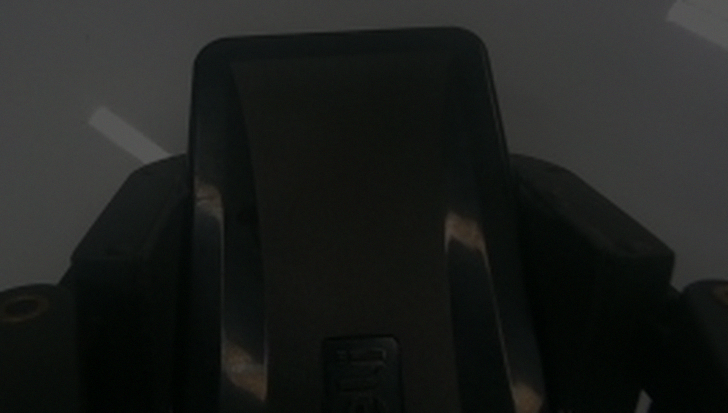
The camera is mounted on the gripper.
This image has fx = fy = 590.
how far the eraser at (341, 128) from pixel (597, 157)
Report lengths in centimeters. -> 6.4 cm
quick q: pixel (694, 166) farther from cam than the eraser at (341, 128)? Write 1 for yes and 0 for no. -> 1
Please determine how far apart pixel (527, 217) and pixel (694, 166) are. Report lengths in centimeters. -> 6.0 cm
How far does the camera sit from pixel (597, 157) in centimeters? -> 12.7 cm
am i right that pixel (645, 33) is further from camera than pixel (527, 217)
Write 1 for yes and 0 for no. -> 1
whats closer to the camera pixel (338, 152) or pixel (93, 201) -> Pixel (338, 152)
